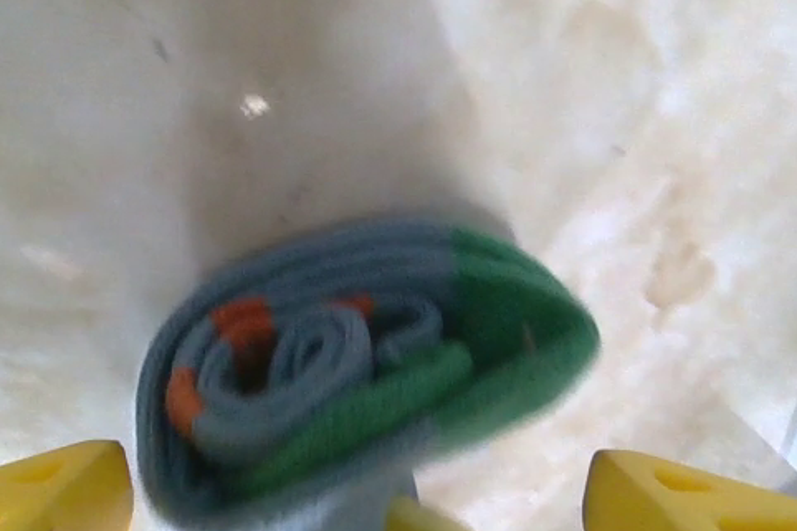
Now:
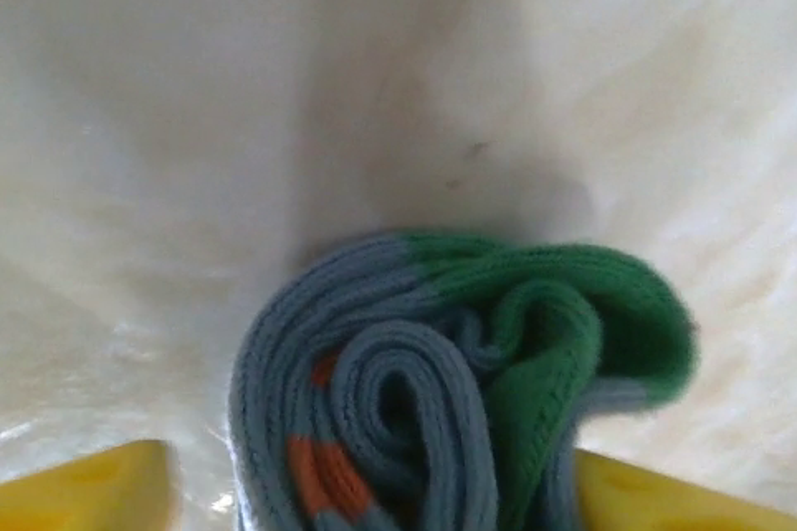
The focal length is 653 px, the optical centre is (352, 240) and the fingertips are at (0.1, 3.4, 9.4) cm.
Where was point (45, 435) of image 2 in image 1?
out of view
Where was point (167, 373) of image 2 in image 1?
[45, 394]
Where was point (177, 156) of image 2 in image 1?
[44, 207]
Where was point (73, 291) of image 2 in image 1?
out of view
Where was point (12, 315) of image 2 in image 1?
out of view
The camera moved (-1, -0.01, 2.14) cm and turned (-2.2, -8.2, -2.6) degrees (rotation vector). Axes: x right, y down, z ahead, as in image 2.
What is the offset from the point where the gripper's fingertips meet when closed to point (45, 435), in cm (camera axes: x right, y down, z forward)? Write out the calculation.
Same point in image 1: out of view, so can't triangulate
Depth: about 10.5 cm
Right of the camera = (x - centre x) * depth / focal length = (45 - 352) * 10.5 / 653 = -4.9 cm
Down from the camera = (y - centre y) * depth / focal length = (435 - 240) * 10.5 / 653 = 3.1 cm
From the fingertips = (right, down, depth) - fingertips = (-4.9, 3.1, 10.5) - (0.1, 3.4, 9.4) = (-5.0, -0.3, 1.1) cm
Is that point where the fingertips would close? no
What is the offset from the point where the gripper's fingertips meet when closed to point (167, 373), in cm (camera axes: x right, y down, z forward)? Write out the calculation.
Same point in image 1: (45, 394)
Lens distortion: small
Without the rotation = (45, 394) rotated by (2.2, 8.2, 2.6) degrees = (149, 349)
Parallax in y = 349 - 373 = -24 px
Pixels from centre = 349 - 240 = 109 px
Depth = (focal length * move down - pixels from centre * move ahead) / parallax = (653 * (-0.01) - 109 * 2.14) / (-24) = (-6.53 - 233.26) / (-24) = -239.79 / (-24) = 10.0 cm
Right of the camera = (x - centre x) * depth / focal length = (167 - 352) * 10.0 / 653 = -2.8 cm
Down from the camera = (y - centre y) * depth / focal length = (373 - 240) * 10.0 / 653 = 2.0 cm
From the fingertips = (right, down, depth) - fingertips = (-2.8, 2.0, 10.0) - (0.1, 3.4, 9.4) = (-2.9, -1.4, 0.6) cm
Is that point where the fingertips would close? maybe
